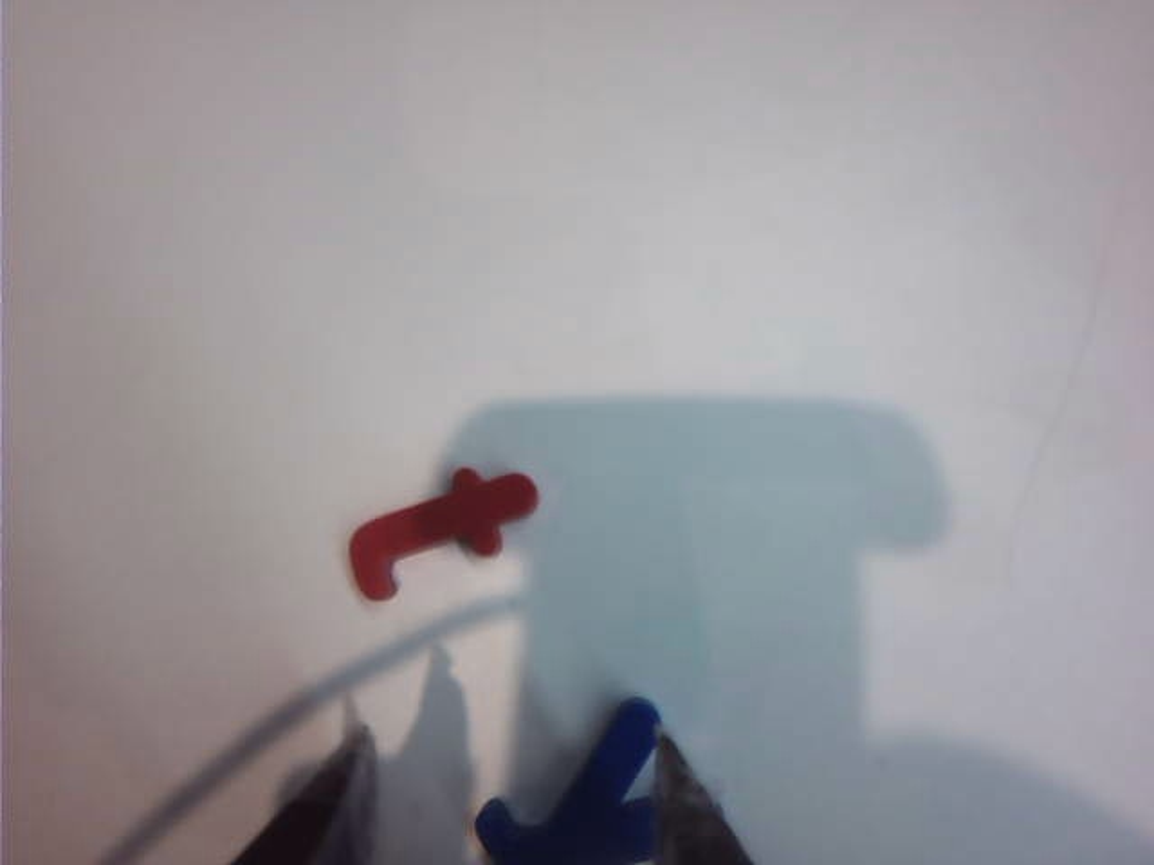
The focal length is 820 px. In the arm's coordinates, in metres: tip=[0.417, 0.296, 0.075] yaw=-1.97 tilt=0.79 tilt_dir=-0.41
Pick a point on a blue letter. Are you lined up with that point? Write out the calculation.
Blue letter: at (572, 802)
Spot straight below the gripper: (532, 718)
Error right in the image ~ 0.007 m
Error up in the image ~ -0.011 m
Image right, in the arm's axes = (cos(yaw), sin(yaw)) = (cos(-1.97), sin(-1.97)) = (-0.389, -0.921)
Image up, in the arm's axes = (-sin(yaw), cos(yaw)) = (0.921, -0.389)
Move = error right * image right + error up * image up = 0.007 * (-0.389, -0.921) + (-0.011) * (0.921, -0.389) = (-0.013, -0.002) m
Target = tip + move = (0.417, 0.296) + (-0.013, -0.002) = (0.404, 0.294) m
Length of the move = sqrt((-0.013)**2 + (-0.002)**2) = 0.013 m
Lined up (within 0.02 m)? 0.013 < 0.02, so yes
